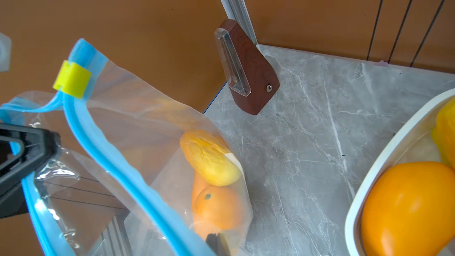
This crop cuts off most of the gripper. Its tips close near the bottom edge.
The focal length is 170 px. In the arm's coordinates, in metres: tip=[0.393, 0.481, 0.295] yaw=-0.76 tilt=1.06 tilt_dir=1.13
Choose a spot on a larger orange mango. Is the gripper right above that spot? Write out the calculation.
Larger orange mango: at (412, 210)
Where the gripper would land: (291, 248)
Error right in the image ≈ 0.155 m
Error up in the image ≈ 0.037 m
Image right, in the arm's axes = (cos(yaw), sin(yaw)) = (cos(-0.76), sin(-0.76)) = (0.725, -0.689)
Image up, in the arm's axes = (-sin(yaw), cos(yaw)) = (0.689, 0.725)
Move = error right · image right + error up · image up = 0.155 · (0.725, -0.689) + 0.037 · (0.689, 0.725) = (0.138, -0.080) m
Target = tip + move = (0.393, 0.481) + (0.138, -0.080) = (0.531, 0.401) m
Distance to move = √(0.138² + (-0.080)²) = 0.160 m
Lined up (within 0.02 m)? 0.160 ≥ 0.02, so no
